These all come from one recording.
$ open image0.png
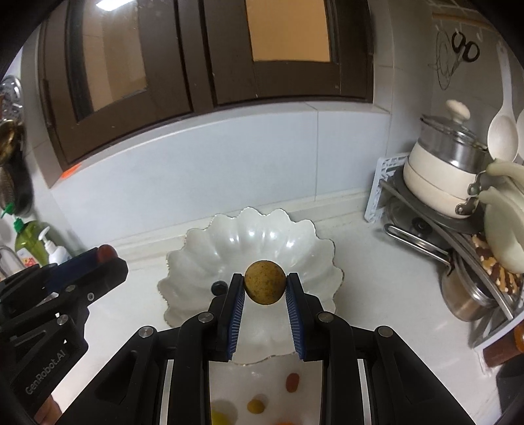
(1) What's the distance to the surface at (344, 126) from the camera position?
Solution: 34 cm
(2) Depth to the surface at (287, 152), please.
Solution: 35 cm
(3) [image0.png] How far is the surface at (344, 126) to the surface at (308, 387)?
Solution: 45 cm
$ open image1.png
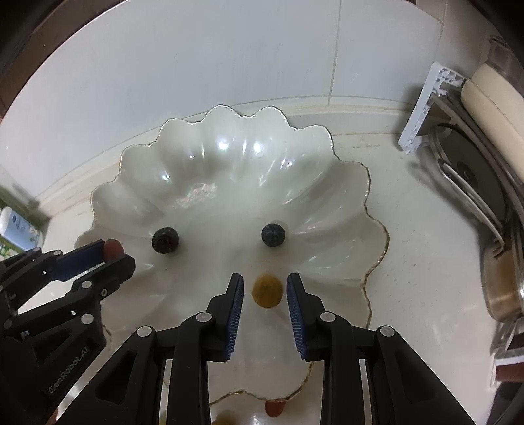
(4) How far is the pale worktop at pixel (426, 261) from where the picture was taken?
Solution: 18 cm
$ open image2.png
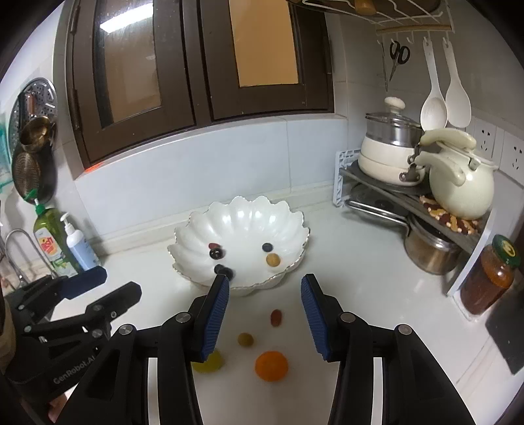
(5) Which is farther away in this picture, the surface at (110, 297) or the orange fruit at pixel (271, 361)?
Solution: the orange fruit at pixel (271, 361)
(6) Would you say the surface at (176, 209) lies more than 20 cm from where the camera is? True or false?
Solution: true
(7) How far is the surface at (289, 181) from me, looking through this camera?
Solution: 54 cm
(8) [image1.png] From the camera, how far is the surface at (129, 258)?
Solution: 12 cm
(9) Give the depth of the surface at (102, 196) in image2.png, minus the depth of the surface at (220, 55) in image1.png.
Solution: 25 cm
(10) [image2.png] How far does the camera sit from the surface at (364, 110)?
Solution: 47 cm
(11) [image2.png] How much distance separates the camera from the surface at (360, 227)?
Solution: 48 cm
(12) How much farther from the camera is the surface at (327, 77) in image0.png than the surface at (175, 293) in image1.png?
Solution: 14 cm
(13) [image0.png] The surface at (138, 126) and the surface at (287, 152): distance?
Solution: 30 cm
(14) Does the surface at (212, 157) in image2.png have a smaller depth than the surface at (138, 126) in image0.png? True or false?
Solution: false
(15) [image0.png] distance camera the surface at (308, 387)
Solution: 21 cm
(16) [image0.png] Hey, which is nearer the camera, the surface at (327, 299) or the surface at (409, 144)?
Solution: the surface at (327, 299)
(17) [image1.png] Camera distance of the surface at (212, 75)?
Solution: 18 cm
